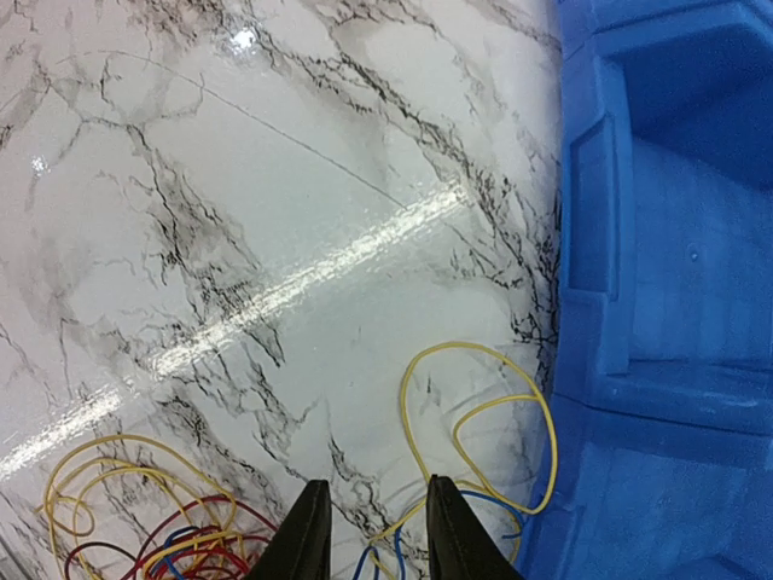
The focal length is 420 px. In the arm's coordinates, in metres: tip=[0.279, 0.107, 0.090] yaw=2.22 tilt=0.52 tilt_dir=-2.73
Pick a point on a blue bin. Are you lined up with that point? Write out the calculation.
Blue bin: at (661, 404)
Going straight down, the gripper lands at: (354, 416)
Gap right in the image ≈ 0.094 m
Gap up in the image ≈ 0.014 m
Image right, in the arm's axes = (cos(yaw), sin(yaw)) = (cos(2.22), sin(2.22)) = (-0.605, 0.797)
Image up, in the arm's axes = (-sin(yaw), cos(yaw)) = (-0.797, -0.605)
Move = gap right × image right + gap up × image up = 0.094 × (-0.605, 0.797) + 0.014 × (-0.797, -0.605) = (-0.068, 0.066) m
Goal = tip + move = (0.279, 0.107) + (-0.068, 0.066) = (0.211, 0.173) m
Distance to move = √((-0.068)² + 0.066²) = 0.095 m
Lined up (within 0.02 m)? 0.095 ≥ 0.02, so no
